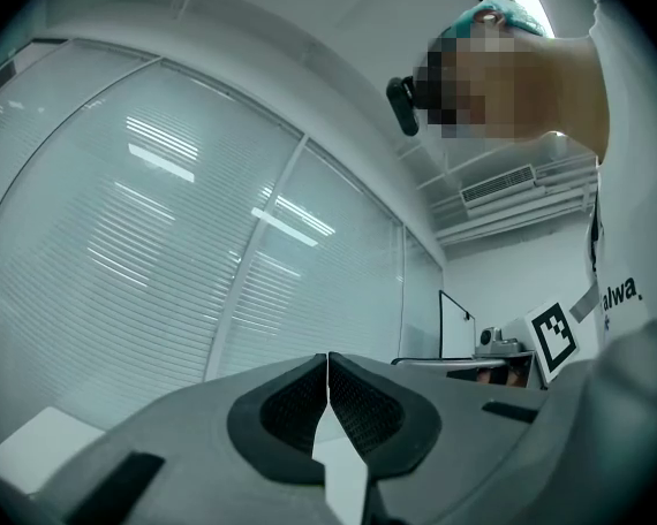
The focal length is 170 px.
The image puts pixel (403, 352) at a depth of 116.9 centimetres.
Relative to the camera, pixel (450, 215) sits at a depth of 231.3 centimetres.
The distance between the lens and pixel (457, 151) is 168.3 centimetres.
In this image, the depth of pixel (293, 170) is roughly 86.5 centimetres.
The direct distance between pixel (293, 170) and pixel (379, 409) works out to 100.1 centimetres.
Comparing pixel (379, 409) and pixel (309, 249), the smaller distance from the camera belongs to pixel (379, 409).
